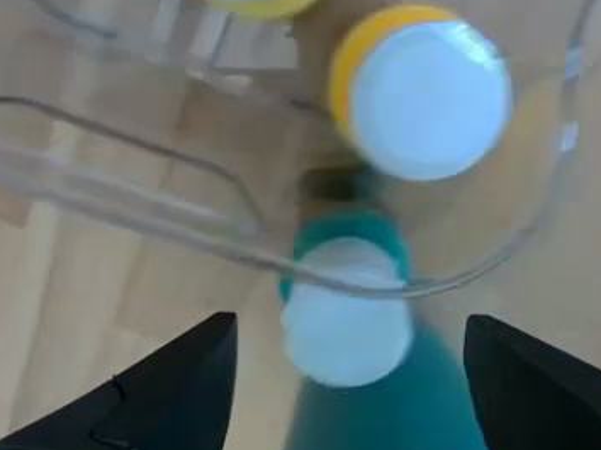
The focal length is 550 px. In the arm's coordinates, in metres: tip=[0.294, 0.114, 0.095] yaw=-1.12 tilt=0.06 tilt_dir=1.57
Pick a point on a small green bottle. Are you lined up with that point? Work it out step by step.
Small green bottle: at (345, 313)
Going straight down, the gripper lands at: (348, 326)
Offset right in the picture: about -0.001 m
Offset up in the picture: about 0.003 m
Picture right, in the arm's axes = (cos(yaw), sin(yaw)) = (cos(-1.12), sin(-1.12)) = (0.436, -0.900)
Picture up, in the arm's axes = (-sin(yaw), cos(yaw)) = (0.900, 0.436)
Move = offset right * picture right + offset up * picture up = -0.001 * (0.436, -0.900) + 0.003 * (0.900, 0.436) = (0.002, 0.002) m
Target = tip + move = (0.294, 0.114) + (0.002, 0.002) = (0.296, 0.116) m
Distance to move = sqrt(0.002^2 + 0.002^2) = 0.003 m
Lined up (within 0.02 m)? 0.003 < 0.02, so yes
